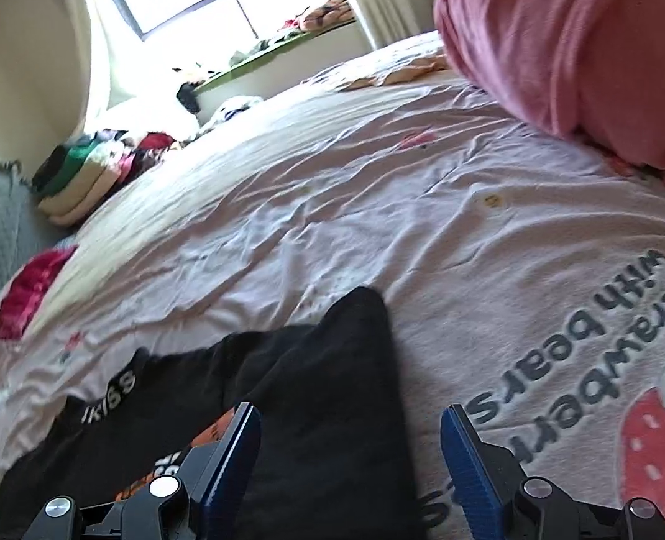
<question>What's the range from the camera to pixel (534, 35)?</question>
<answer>Approximately 0.248 meters.</answer>
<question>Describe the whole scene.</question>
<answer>A two-fingered gripper is held over a bed covered with a wrinkled, pale printed sheet, with a dark garment laid out in front of it. A pink bundle of fabric sits at the upper right, and a pile of colorful clothes is on the left. Bright light comes in through a window at the back, with more items along its sill.</answer>
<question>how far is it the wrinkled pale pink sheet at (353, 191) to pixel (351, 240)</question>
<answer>Approximately 0.101 meters.</answer>
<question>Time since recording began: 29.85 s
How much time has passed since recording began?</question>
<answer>29.85 s</answer>
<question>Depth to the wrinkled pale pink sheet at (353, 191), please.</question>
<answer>Approximately 0.422 meters.</answer>
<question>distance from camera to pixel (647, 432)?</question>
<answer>Approximately 0.117 meters.</answer>
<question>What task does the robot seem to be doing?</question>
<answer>Probably folding or sorting laundry.</answer>
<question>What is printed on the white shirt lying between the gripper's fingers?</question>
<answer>The shirt is black, not white.</answer>
